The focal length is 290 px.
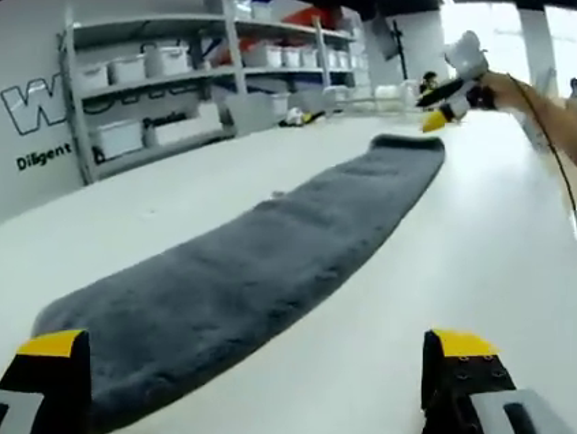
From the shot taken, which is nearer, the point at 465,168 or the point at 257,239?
the point at 257,239

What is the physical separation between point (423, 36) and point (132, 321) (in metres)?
6.28

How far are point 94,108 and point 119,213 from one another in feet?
7.54

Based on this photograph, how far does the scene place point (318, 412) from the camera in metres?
0.13

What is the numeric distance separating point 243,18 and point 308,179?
275.2cm

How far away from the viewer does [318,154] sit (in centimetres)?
68.4

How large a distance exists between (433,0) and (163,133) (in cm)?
549.7

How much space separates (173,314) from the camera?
201mm

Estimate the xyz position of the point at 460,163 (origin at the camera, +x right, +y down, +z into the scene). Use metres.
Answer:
(0.346, -0.103, 0.497)

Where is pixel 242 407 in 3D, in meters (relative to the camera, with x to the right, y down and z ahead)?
(-0.022, 0.104, 0.132)

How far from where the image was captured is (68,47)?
1288mm

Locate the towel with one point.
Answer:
[248, 272]

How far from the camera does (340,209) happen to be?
0.35 meters

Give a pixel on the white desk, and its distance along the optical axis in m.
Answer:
(398, 333), 0.169 m

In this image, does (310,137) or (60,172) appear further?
(60,172)

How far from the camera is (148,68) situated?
6.471 ft

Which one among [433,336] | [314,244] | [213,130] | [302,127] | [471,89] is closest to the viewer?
[433,336]

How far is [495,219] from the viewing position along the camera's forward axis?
0.920 ft

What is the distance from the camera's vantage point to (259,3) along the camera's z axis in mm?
2563
